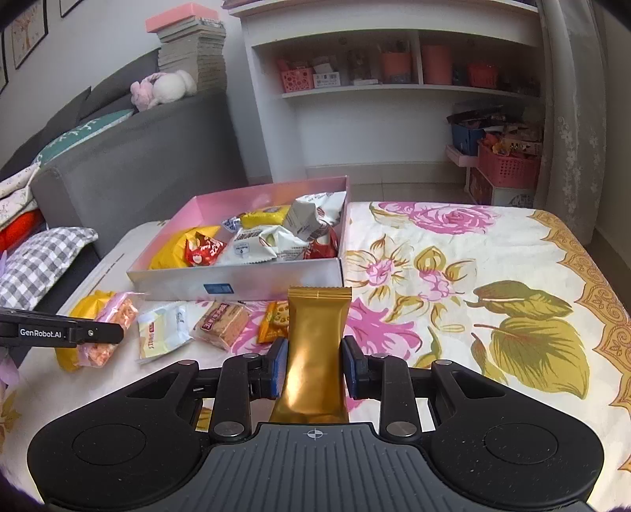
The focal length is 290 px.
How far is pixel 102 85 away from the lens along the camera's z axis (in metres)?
0.814

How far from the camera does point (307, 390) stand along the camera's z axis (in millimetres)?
116

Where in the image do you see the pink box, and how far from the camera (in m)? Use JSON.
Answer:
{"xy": [237, 281], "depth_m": 0.271}

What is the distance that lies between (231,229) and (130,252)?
0.195 meters

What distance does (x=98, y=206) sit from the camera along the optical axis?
491 millimetres

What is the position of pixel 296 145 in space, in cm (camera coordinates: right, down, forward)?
(-7.5, -49.0, 105.9)

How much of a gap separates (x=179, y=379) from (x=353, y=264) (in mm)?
248

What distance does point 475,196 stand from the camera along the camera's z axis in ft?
3.221

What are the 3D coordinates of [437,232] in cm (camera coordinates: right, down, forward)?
(14.5, -4.8, 33.2)

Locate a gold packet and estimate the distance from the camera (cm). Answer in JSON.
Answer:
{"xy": [315, 346], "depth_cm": 13.0}

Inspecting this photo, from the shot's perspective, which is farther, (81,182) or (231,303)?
(81,182)

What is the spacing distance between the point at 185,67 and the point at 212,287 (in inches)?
35.38

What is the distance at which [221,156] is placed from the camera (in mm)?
980

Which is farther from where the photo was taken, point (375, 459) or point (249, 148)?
point (249, 148)

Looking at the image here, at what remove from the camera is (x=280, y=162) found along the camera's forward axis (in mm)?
889

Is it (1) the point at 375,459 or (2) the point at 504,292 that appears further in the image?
(2) the point at 504,292

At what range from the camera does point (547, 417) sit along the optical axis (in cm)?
4.8

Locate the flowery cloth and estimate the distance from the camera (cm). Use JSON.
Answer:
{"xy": [493, 255], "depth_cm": 28.6}

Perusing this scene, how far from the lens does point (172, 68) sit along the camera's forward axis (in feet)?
2.413

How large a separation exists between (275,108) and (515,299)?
85.7cm
